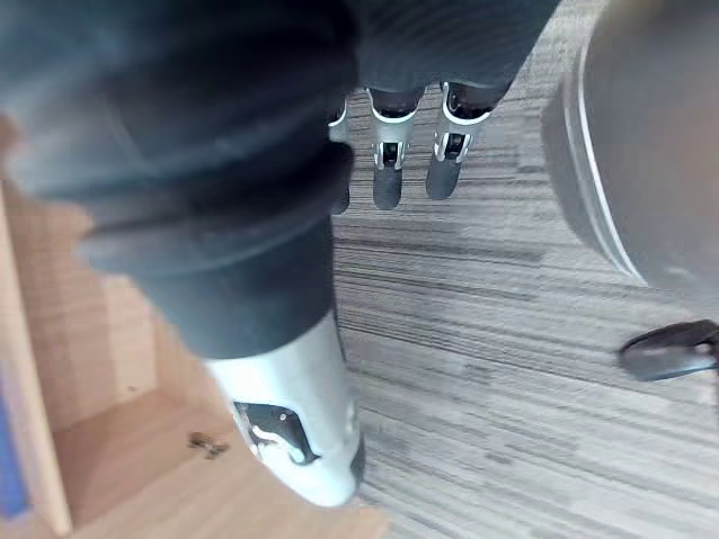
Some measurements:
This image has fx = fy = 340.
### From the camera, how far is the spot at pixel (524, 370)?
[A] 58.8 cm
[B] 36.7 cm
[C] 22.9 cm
[A] 58.8 cm

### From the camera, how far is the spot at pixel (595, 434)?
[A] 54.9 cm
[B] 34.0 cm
[A] 54.9 cm

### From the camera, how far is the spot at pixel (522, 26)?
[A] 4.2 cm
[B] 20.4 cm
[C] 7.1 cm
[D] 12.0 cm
[C] 7.1 cm

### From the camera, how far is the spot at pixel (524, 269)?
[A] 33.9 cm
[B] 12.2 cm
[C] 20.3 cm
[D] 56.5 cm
[D] 56.5 cm

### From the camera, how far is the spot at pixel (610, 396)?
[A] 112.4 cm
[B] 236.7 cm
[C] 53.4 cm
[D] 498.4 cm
[C] 53.4 cm

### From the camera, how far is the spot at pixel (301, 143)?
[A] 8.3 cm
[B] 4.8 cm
[B] 4.8 cm

